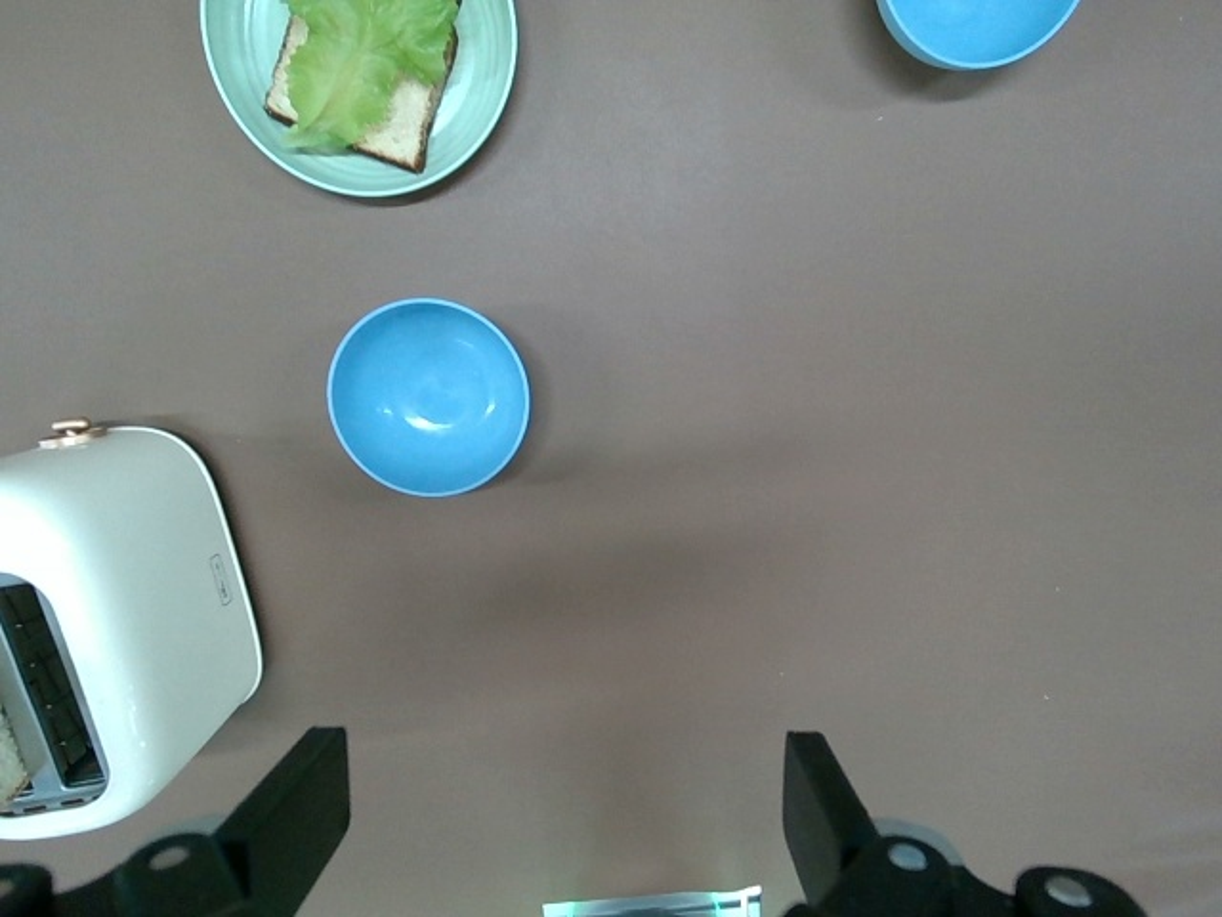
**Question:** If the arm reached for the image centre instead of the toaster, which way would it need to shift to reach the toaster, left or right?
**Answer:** left

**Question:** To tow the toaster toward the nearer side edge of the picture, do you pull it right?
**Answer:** no

